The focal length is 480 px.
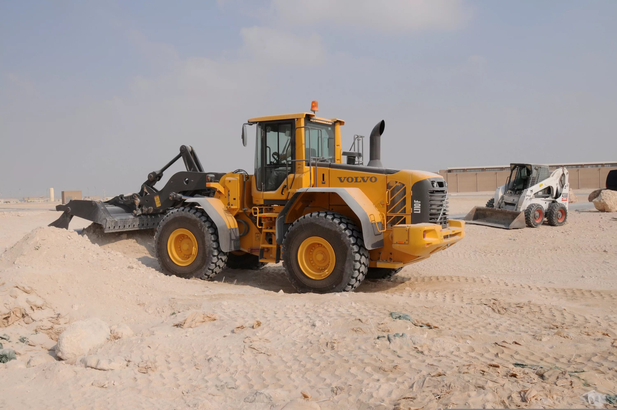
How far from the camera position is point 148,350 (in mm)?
4844

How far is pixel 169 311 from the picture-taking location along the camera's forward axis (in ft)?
20.8

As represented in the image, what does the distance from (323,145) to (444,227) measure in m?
2.41

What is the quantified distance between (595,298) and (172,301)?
19.9 feet

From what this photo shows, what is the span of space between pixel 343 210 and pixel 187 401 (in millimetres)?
4342

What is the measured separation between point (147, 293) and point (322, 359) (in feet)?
11.6

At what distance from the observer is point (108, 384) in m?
4.26

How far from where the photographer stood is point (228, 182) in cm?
873

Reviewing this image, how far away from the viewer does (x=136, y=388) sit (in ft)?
13.7

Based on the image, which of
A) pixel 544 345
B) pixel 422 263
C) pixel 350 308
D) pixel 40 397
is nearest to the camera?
pixel 40 397

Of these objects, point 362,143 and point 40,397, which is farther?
point 362,143

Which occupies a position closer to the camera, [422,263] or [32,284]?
[32,284]

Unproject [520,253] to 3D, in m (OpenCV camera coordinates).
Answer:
(5.34, 1.22, 12.15)

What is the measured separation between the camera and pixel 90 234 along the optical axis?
33.3 ft

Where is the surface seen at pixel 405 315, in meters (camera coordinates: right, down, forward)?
(1.13, 1.28, 5.61)

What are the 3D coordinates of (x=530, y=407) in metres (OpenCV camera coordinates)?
(1.59, 1.45, 3.47)

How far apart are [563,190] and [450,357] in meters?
15.5

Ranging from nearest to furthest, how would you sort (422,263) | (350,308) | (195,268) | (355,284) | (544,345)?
(544,345) → (350,308) → (355,284) → (195,268) → (422,263)

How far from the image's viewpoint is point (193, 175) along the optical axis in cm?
939

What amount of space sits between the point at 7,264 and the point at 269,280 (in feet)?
13.9

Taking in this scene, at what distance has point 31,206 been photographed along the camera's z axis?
31.9 meters

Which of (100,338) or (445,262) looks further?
(445,262)

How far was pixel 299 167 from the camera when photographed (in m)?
7.84
